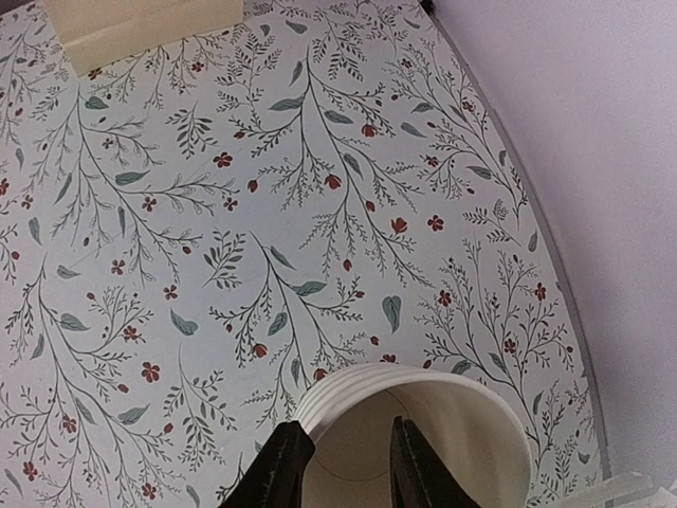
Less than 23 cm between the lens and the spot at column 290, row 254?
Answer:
nope
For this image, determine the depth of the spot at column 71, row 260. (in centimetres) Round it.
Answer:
26 cm
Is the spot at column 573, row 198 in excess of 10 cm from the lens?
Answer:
yep
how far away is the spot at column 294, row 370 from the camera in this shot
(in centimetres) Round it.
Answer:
28 cm
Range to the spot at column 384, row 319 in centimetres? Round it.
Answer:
31 cm
